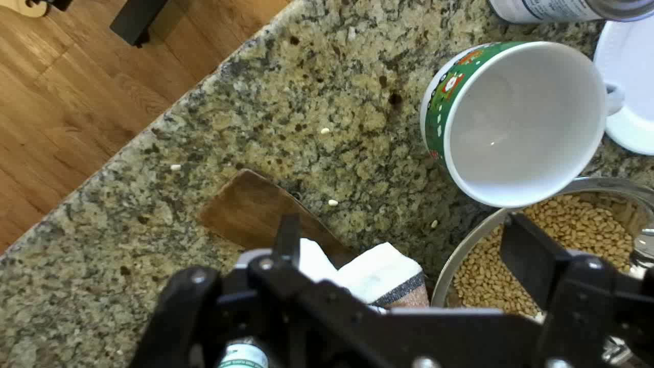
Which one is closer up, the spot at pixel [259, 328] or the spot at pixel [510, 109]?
The spot at pixel [259, 328], it seems.

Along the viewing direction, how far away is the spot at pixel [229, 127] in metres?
0.333 metres, roughly.

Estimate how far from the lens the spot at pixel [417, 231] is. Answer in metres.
Maybe 0.394 metres.

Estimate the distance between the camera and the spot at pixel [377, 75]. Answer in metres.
About 0.329 metres.

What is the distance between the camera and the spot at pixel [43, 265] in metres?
Its depth is about 0.364 metres.

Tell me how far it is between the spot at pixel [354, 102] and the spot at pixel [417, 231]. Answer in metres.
I get 0.153 metres.

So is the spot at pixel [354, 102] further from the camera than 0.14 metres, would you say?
Yes.

